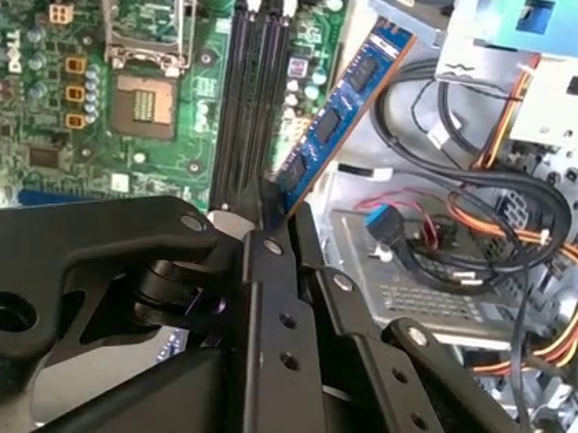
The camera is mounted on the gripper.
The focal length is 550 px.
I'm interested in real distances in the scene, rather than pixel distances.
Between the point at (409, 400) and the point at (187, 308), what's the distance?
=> Roughly 2 inches.
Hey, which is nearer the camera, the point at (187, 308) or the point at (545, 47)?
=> The point at (187, 308).
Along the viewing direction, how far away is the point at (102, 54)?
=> Roughly 13 inches.
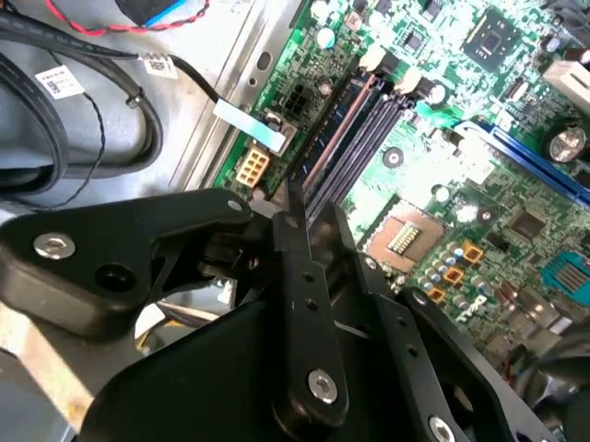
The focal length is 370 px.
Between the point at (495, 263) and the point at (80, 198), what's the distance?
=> Roughly 10 inches.
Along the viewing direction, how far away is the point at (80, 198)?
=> Roughly 8 inches.
